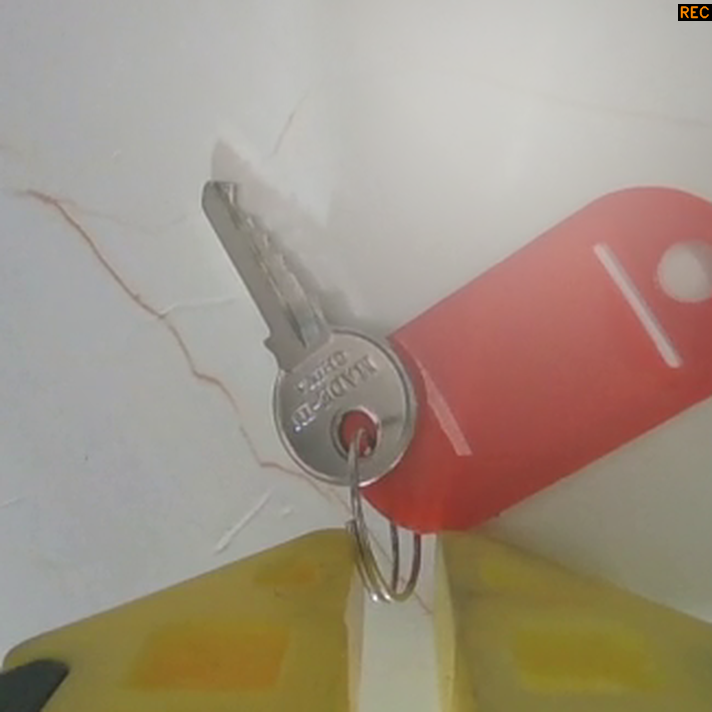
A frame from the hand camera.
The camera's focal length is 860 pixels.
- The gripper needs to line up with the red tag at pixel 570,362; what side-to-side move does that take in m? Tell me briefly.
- 0.017 metres to the right, more or less.
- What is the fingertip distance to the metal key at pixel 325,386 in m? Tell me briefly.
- approx 0.022 metres
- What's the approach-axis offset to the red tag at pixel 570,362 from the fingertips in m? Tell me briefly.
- Approx. 0.006 metres.
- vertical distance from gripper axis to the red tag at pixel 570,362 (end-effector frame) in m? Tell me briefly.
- You need 0.023 metres up.
